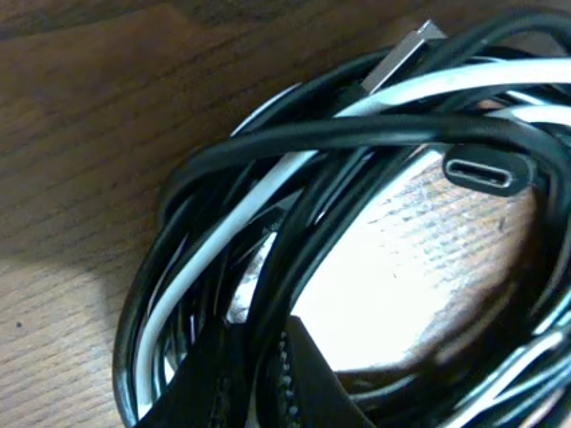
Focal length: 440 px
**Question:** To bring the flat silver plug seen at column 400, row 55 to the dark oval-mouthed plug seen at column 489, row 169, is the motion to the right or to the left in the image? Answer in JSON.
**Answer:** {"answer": "right"}

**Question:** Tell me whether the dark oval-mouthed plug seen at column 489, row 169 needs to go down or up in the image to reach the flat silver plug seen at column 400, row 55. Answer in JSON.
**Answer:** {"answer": "up"}

